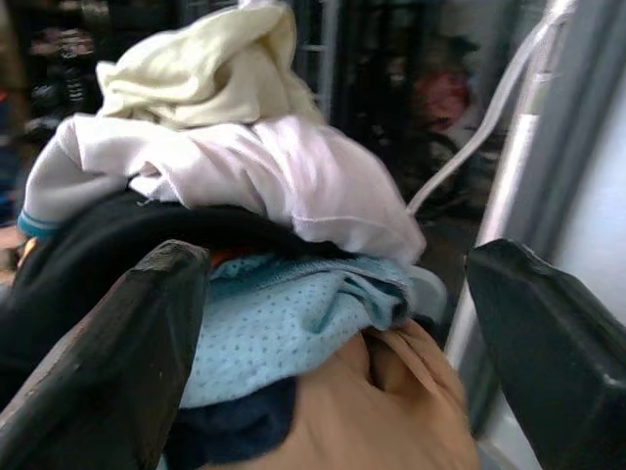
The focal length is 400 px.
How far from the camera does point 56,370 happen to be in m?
0.058

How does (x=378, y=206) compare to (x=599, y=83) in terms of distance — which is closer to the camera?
(x=378, y=206)

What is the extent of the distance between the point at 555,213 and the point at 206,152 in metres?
0.629

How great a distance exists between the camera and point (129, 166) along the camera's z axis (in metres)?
0.249

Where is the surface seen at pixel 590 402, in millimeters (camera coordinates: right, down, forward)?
(44, 28, 63)

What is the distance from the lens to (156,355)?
7.0cm

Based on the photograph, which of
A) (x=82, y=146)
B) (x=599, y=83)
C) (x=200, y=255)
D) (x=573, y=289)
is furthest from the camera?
(x=599, y=83)

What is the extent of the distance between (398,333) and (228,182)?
171 millimetres

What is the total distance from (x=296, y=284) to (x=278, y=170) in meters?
0.071

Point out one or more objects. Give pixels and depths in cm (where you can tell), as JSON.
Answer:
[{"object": "tan cloth", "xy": [373, 410]}, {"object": "cream cloth", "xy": [201, 69], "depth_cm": 26.9}, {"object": "white shirt", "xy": [264, 167], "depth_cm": 24.7}]

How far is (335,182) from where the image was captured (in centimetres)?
25.3

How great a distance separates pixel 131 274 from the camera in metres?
0.074

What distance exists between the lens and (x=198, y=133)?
262mm

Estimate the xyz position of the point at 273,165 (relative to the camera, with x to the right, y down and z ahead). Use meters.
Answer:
(-0.024, -0.038, 0.248)

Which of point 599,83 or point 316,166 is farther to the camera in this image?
point 599,83

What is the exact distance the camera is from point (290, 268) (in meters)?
0.258

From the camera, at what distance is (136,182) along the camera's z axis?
0.245 metres

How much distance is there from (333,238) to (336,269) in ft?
0.068
